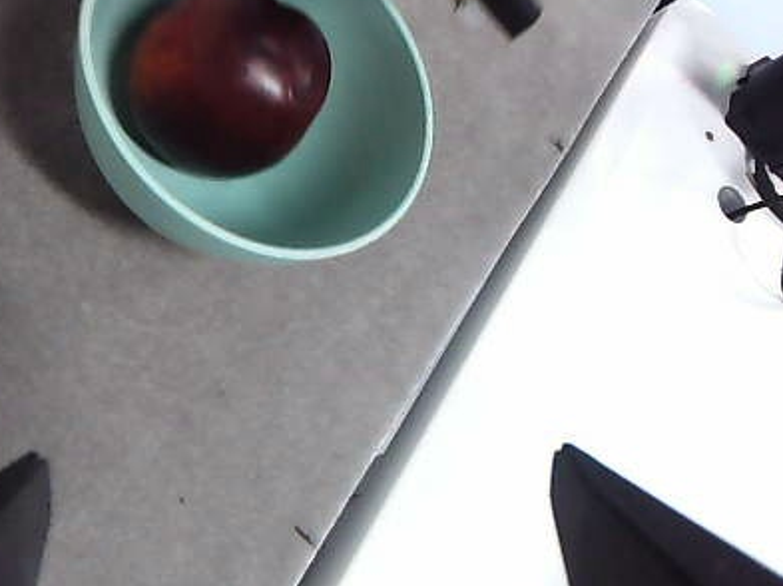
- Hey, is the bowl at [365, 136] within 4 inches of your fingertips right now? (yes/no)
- No.
